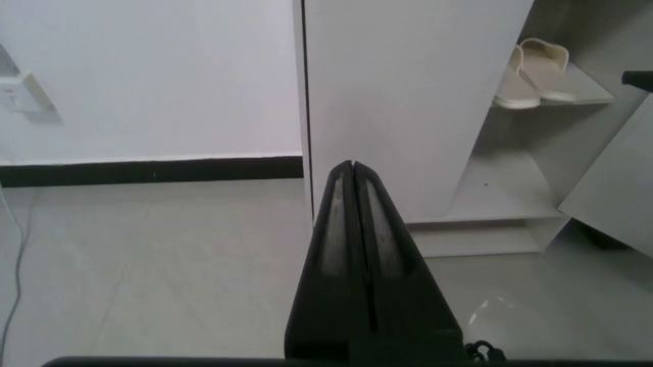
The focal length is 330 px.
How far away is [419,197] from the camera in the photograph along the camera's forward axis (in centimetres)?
61.0

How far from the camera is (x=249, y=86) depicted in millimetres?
730

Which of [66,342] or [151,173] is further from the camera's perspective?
[151,173]

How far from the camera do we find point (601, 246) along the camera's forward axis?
806 mm

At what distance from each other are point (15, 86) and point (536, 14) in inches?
42.03

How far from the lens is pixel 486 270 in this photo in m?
0.765

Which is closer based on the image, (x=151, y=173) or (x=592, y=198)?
(x=592, y=198)

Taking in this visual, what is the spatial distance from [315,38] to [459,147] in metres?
0.289

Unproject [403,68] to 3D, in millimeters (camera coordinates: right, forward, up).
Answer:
(101, 422, 153)

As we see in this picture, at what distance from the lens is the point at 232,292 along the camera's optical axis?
71.3 centimetres

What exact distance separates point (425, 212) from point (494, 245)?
0.879 feet

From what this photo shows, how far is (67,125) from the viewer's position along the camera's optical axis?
0.771 meters

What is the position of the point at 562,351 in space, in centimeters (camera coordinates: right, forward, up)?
(48.1, 65.7, -33.1)

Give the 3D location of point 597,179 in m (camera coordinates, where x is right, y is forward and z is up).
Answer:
(0.503, 0.599, 0.015)

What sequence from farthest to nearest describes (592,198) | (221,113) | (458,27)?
(221,113) > (592,198) > (458,27)

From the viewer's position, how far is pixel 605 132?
1.863 feet

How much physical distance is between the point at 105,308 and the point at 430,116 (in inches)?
29.28

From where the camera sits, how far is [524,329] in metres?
0.684

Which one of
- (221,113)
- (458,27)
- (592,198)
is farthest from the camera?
(221,113)

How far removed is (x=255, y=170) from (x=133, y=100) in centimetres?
32.4

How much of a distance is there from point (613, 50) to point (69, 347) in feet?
3.720

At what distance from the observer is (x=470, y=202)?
0.702 metres

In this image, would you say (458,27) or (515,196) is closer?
(458,27)
